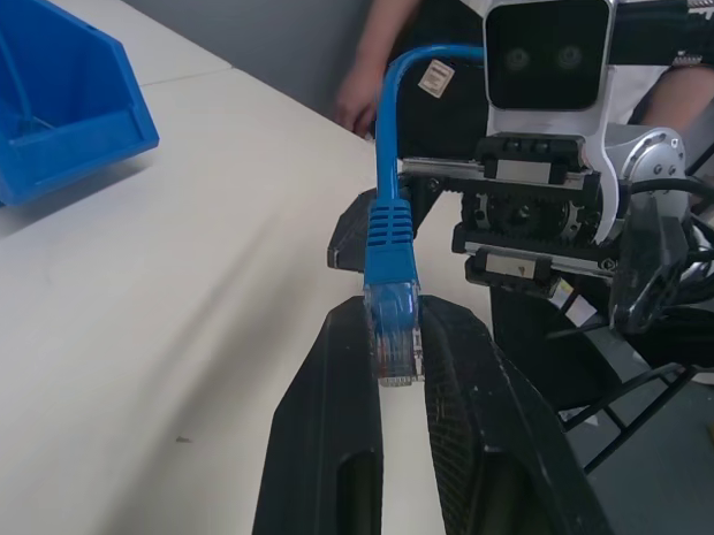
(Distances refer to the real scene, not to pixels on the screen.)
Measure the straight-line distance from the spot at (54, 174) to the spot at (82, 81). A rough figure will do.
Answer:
102 millimetres
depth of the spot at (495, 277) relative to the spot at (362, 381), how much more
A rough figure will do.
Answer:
122 millimetres
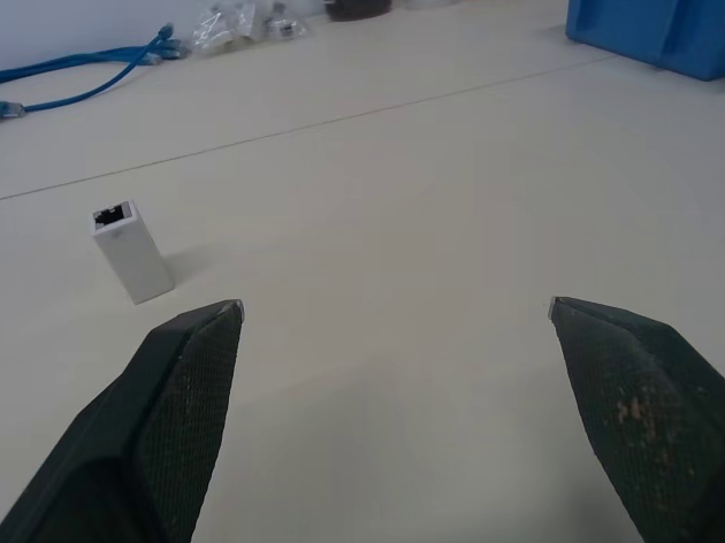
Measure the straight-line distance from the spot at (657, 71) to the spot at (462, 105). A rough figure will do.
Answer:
142 millimetres
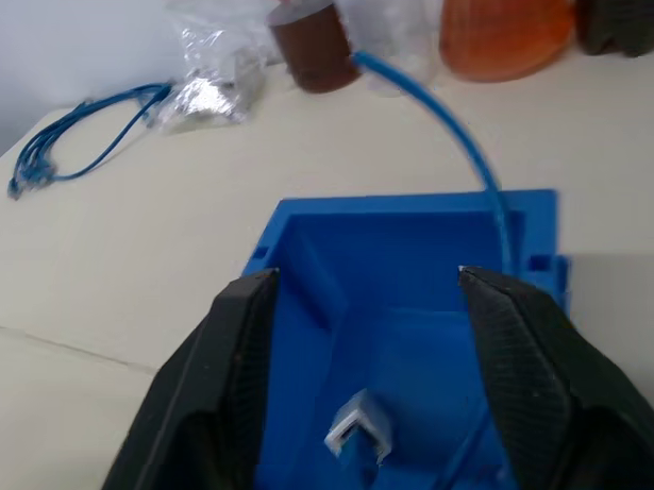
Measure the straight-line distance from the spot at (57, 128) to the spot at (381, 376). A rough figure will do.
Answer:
703 millimetres
